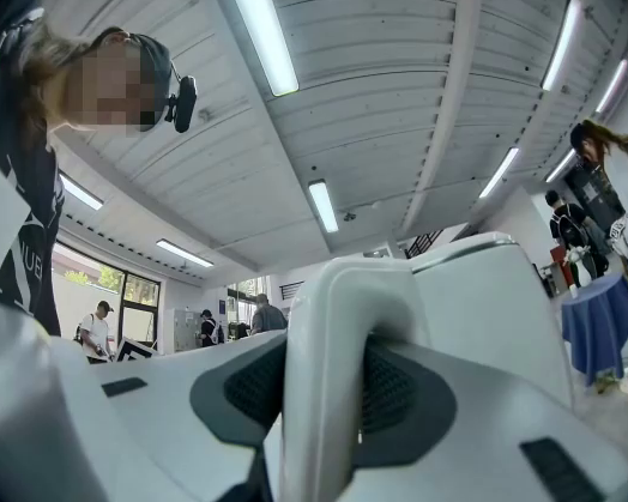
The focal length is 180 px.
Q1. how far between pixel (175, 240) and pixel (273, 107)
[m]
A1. Straight line: 2.90 m.

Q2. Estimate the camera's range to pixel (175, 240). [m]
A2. Close to 2.92 m.

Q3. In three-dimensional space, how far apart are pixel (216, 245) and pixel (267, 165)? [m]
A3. Straight line: 1.98 m.

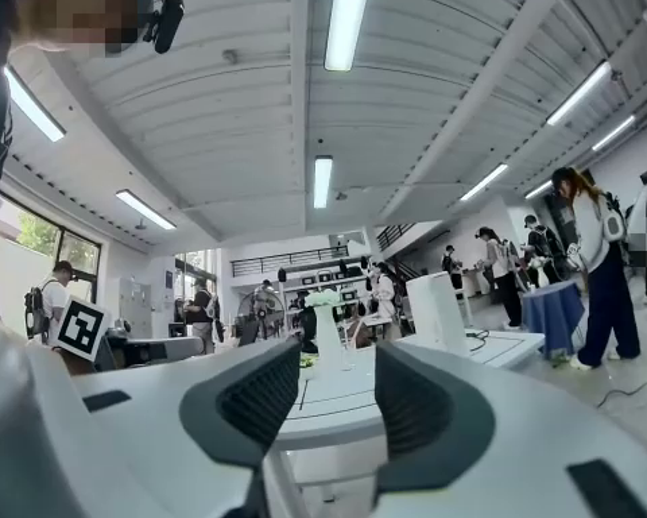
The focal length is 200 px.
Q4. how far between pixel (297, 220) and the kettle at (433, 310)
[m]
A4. Straight line: 3.93 m.

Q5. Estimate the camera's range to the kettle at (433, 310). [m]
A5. Close to 0.49 m.

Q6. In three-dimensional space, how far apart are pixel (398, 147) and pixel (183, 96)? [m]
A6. Straight line: 2.56 m.

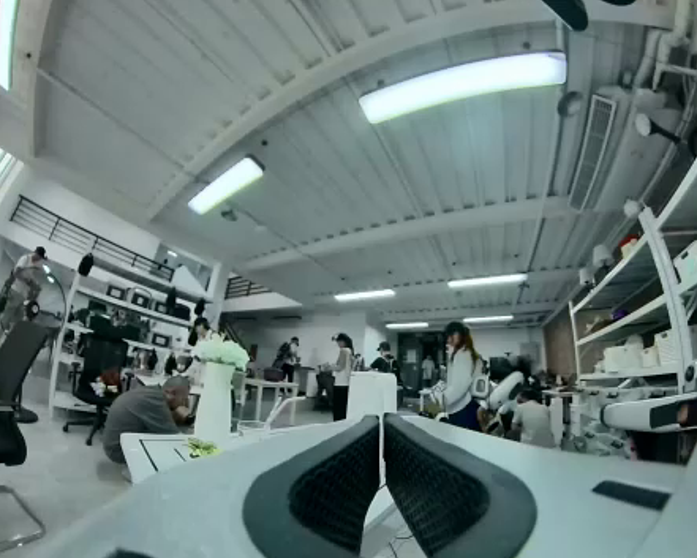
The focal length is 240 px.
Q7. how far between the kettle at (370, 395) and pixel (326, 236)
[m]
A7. Straight line: 2.98 m.

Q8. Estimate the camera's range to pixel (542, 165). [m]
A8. Close to 1.72 m.

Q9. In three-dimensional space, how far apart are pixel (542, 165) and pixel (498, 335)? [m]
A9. Straight line: 4.36 m.

